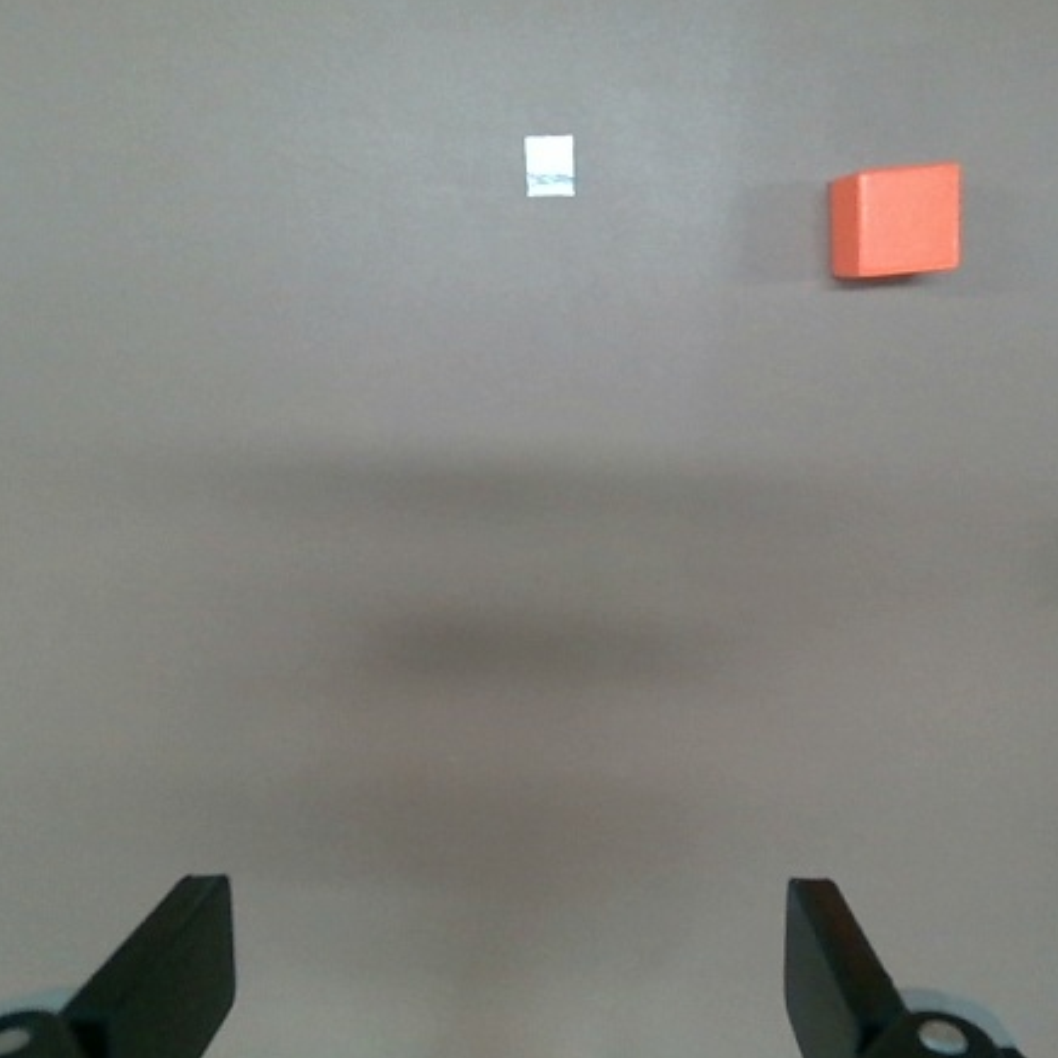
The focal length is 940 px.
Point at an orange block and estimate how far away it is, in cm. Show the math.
Pixel: (894, 217)
Opposite edges: (829, 226), (960, 216)
Size in pixels = √((960 - 829)² + (226 - 216)²) = 131 px
Real size ≈ 6.3 cm
Distance from the camera = focal length × real size / size in pixels = 940 × 6.3 / 131 = 45.2 cm
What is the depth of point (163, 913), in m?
0.135
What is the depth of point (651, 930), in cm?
61.1
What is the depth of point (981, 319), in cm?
51.1
